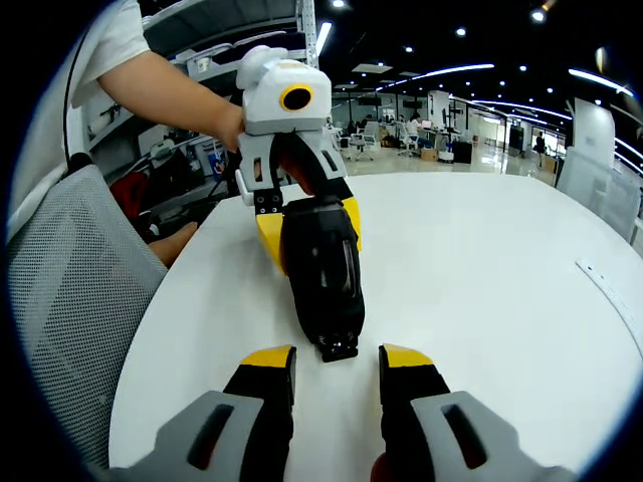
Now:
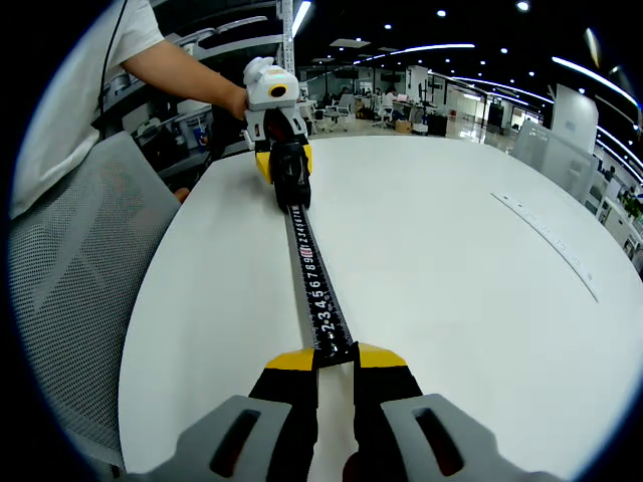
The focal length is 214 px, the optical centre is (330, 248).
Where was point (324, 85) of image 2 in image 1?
[348, 113]
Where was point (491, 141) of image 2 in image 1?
[513, 165]
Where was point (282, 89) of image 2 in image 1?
[304, 95]
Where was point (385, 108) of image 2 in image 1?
[410, 136]
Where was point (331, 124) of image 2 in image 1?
[356, 152]
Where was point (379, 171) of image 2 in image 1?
[449, 234]
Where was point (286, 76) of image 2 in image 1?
[311, 73]
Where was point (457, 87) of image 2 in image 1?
[477, 111]
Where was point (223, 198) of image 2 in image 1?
[217, 274]
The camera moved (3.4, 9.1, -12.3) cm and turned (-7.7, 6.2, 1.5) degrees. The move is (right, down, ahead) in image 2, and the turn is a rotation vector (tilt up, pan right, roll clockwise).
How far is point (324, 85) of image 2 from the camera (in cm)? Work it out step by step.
Match in image 1: (348, 113)
Lens distortion: too large to triangulate
Depth by eye: about 440.9 cm
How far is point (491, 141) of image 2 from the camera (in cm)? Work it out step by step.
Match in image 1: (513, 165)
Lens distortion: too large to triangulate
Depth by eye: about 359.7 cm
